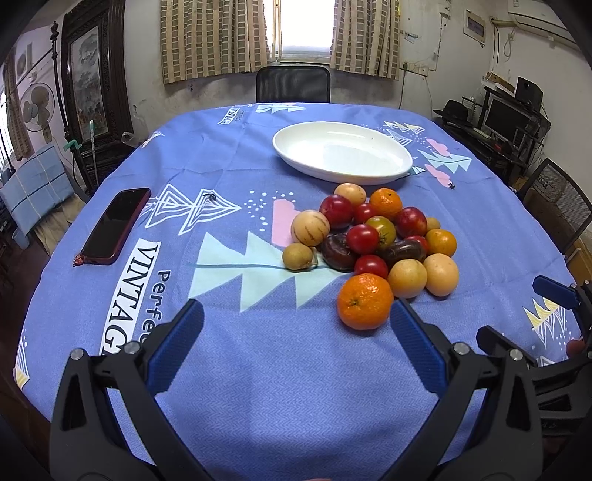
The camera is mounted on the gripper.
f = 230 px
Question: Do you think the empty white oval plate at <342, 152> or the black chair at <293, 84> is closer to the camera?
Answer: empty white oval plate

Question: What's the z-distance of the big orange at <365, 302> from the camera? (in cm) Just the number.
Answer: 15.8

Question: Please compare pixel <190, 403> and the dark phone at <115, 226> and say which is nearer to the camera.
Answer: pixel <190, 403>

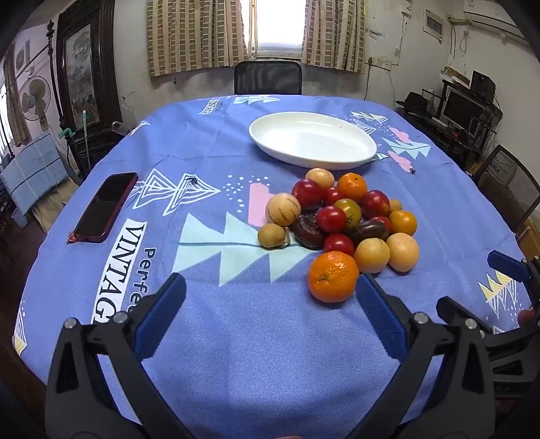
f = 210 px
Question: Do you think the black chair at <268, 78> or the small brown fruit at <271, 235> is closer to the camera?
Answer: small brown fruit

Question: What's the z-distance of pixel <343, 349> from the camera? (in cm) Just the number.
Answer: 14.0

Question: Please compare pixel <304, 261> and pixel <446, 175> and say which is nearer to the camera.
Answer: pixel <304, 261>

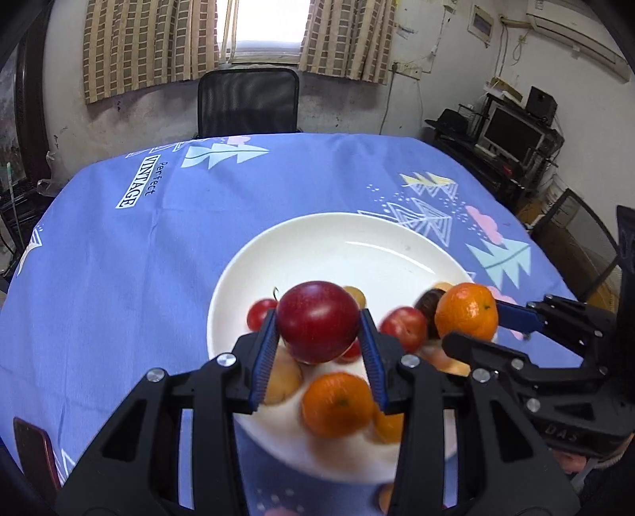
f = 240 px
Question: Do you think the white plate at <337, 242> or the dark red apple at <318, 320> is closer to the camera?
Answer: dark red apple

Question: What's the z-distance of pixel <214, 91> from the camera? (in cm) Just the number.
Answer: 76.8

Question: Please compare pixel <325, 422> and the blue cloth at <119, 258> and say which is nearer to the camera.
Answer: pixel <325, 422>

